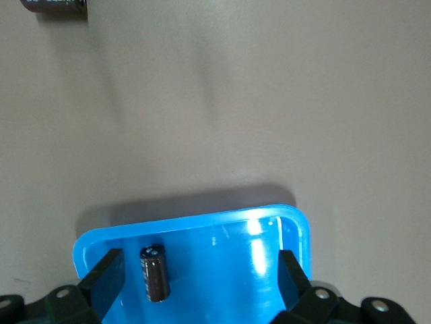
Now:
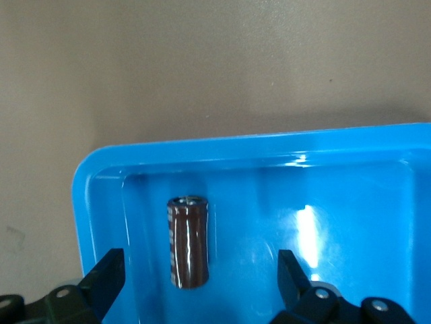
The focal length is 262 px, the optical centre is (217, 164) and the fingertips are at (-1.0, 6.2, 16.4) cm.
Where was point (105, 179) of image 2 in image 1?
[95, 247]
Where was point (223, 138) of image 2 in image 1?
[170, 219]
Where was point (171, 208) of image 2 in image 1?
[143, 260]
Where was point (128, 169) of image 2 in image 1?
[110, 239]
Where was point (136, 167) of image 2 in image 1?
[115, 239]
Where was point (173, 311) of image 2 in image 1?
[149, 314]
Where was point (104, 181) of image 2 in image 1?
[95, 248]
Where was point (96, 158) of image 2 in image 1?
[87, 237]
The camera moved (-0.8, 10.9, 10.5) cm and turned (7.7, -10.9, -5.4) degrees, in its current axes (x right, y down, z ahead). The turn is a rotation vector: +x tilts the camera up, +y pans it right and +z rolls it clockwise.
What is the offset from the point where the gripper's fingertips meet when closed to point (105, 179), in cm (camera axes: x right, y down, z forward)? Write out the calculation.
Match in image 1: (95, 247)
Lens distortion: small
With the camera's turn undone = (95, 247) rotated by (-7.7, 10.9, 5.4) degrees = (139, 271)
Shift in y = 271 - 179 = 92 px
Pixels from centre = 271 - 164 = 107 px
Depth = (focal length × move down - pixels from centre × move ahead) / shift = (262 × 10.9 - 107 × 10.5) / 92 = (2855.8 - 1123.5) / 92 = 1732.3 / 92 = 18.8 cm
Right of the camera = (x - centre x) × depth / focal length = (105 - 217) × 18.8 / 262 = -8.0 cm
Down from the camera = (y - centre y) × depth / focal length = (179 - 164) × 18.8 / 262 = 1.1 cm
Offset = (right, down, depth) - fingertips = (-8.0, 1.1, 18.8) - (-1.0, 6.2, 16.4) = (-7.0, -5.1, 2.4) cm
Between the fingers? no
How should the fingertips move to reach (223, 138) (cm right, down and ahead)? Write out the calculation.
Match in image 1: (170, 219)
Lens distortion: small
With the camera's turn undone = (170, 219) rotated by (-7.7, 10.9, 5.4) degrees = (213, 253)
Shift in y = 253 - 138 = 115 px
Pixels from centre = 253 - 164 = 89 px
Depth = (focal length × move down - pixels from centre × move ahead) / shift = (262 × 10.9 - 89 × 10.5) / 115 = (2855.8 - 934.5) / 115 = 1921.3 / 115 = 16.7 cm
Right of the camera = (x - centre x) × depth / focal length = (223 - 217) × 16.7 / 262 = 0.4 cm
Down from the camera = (y - centre y) × depth / focal length = (138 - 164) × 16.7 / 262 = -1.7 cm
Offset = (right, down, depth) - fingertips = (0.4, -1.7, 16.7) - (-1.0, 6.2, 16.4) = (1.4, -7.9, 0.3) cm
Between the fingers? no
